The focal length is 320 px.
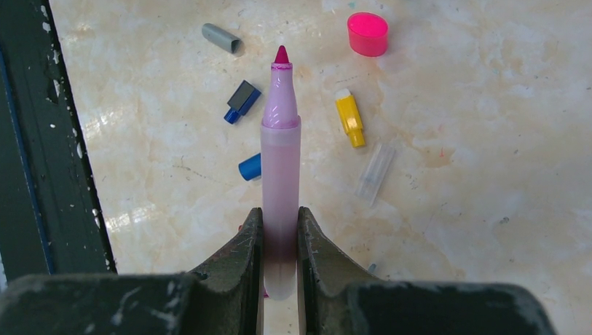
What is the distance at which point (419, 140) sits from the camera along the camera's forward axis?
215 millimetres

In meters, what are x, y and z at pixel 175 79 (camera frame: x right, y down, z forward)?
(-0.101, -0.073, 0.262)

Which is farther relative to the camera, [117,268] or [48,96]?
[48,96]

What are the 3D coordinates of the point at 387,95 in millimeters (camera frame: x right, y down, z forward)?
(63, -50, 220)

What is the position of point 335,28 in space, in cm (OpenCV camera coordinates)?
(2.9, -10.1, 23.0)

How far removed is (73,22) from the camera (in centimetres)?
29.0

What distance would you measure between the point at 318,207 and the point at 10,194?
297 millimetres

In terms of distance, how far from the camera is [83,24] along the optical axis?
28.7 cm

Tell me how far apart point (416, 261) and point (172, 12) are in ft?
0.901

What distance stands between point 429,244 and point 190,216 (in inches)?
7.16

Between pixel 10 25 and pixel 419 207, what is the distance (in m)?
0.410

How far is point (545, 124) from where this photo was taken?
197 millimetres

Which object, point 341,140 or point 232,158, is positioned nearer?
point 341,140

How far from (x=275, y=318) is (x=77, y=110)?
25.6 centimetres

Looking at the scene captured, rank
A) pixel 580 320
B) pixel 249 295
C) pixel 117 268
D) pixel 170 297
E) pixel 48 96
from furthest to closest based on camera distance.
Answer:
pixel 48 96, pixel 117 268, pixel 580 320, pixel 249 295, pixel 170 297

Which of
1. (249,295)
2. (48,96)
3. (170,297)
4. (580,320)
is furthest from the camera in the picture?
(48,96)

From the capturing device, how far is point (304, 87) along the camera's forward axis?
0.235 metres

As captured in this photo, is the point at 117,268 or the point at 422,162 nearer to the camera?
the point at 422,162

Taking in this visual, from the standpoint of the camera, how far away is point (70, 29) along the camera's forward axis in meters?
0.291

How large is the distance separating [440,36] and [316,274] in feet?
0.662

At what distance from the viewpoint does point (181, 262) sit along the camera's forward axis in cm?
25.7

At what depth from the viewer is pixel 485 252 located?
0.667 ft

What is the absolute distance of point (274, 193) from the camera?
4.51 inches
